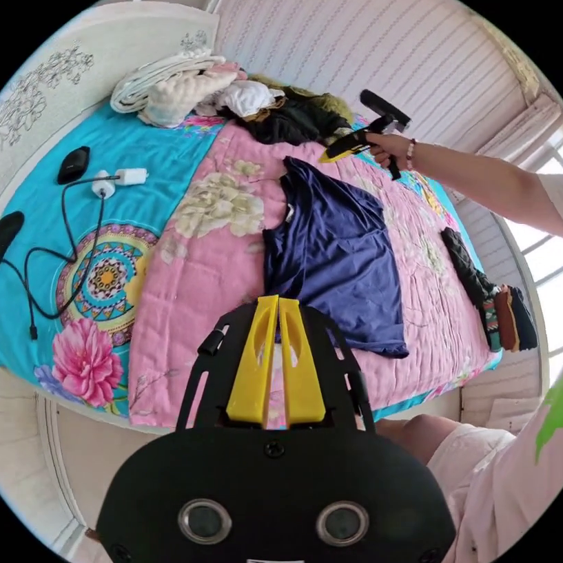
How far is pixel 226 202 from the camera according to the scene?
0.337 meters

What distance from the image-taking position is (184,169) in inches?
13.63

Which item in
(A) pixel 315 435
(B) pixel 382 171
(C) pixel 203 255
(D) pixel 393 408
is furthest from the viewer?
(B) pixel 382 171

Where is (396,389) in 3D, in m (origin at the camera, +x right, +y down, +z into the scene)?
(0.234, 0.213, 0.311)

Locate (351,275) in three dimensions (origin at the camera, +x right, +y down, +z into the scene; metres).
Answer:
(0.132, -0.013, 0.351)

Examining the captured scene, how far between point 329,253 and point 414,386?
35.9 centimetres

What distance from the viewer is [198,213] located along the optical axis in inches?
11.80

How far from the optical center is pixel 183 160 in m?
0.357

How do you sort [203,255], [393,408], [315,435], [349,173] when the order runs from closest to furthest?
1. [315,435]
2. [203,255]
3. [393,408]
4. [349,173]

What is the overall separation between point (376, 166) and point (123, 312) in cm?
101.0

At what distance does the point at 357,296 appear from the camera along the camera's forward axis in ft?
1.098

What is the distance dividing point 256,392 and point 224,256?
9.27 inches

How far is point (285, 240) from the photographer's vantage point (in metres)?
0.329

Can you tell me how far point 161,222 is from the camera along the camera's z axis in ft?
0.901

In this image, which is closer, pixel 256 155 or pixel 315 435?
pixel 315 435

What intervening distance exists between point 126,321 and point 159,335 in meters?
0.053

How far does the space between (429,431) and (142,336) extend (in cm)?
71.6

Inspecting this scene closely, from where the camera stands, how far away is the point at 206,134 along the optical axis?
42.3cm

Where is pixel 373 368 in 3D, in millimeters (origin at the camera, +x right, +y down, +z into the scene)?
(166, 154, 304)

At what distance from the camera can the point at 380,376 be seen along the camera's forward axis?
30.3 cm

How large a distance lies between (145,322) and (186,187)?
0.869ft

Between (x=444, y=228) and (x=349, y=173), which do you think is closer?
(x=349, y=173)

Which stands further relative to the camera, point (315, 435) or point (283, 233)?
point (283, 233)
